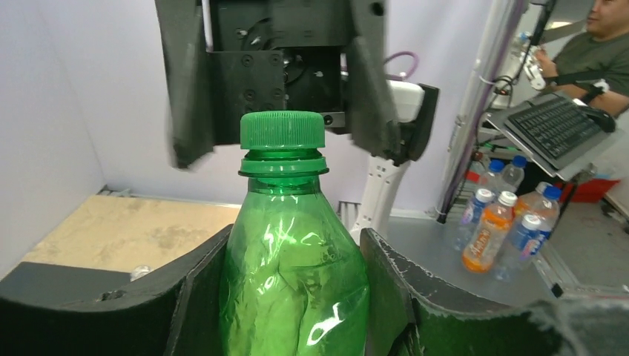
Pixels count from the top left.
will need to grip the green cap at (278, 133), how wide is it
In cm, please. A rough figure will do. 3 cm
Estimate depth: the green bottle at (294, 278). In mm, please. 98 mm
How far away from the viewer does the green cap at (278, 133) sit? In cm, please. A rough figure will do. 10 cm
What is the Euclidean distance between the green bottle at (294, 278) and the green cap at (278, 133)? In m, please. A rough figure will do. 0.05 m
